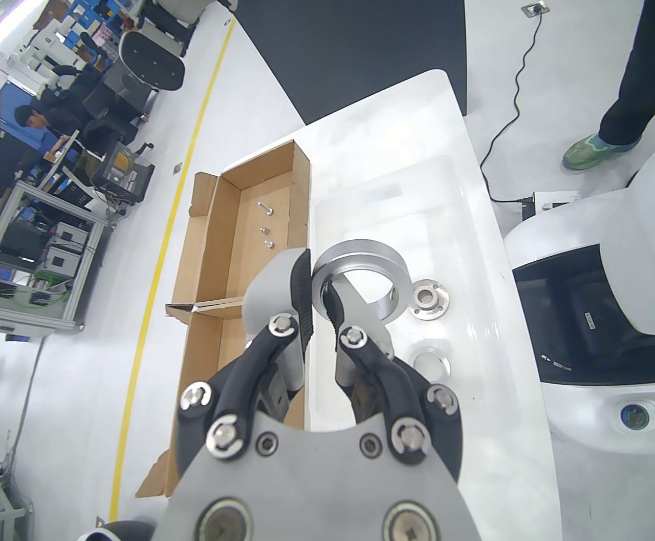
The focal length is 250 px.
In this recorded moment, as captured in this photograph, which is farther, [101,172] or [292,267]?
[101,172]

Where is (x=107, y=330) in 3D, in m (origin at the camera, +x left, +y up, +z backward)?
(1.877, -0.503, -2.076)

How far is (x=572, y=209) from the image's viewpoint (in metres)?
0.566

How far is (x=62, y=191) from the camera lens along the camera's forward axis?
241.8 centimetres

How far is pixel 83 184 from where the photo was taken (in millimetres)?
2412

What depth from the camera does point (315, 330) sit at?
1.322ft

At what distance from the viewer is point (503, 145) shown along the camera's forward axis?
1.039m

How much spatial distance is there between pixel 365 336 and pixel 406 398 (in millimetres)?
24

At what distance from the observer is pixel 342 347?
8.3 centimetres

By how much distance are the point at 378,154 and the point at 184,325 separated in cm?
166.6

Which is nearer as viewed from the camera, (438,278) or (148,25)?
(148,25)

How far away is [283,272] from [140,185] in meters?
3.317

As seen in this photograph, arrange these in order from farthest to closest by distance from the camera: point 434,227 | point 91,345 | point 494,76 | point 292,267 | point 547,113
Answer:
point 91,345
point 494,76
point 547,113
point 434,227
point 292,267

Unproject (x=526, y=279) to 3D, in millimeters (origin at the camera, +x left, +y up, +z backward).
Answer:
(-559, -15, -639)

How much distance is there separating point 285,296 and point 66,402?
324.7cm

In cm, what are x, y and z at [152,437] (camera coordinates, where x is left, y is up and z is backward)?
(104.6, -101.9, -145.2)

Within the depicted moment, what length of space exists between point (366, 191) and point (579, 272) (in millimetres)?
609

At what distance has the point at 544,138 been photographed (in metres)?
0.964

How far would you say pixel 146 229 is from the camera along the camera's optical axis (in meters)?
2.323

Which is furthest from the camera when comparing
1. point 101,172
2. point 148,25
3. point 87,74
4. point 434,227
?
point 87,74

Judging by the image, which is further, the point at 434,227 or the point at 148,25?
the point at 434,227

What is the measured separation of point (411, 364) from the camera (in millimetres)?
310

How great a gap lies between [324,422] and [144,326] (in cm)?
202.8
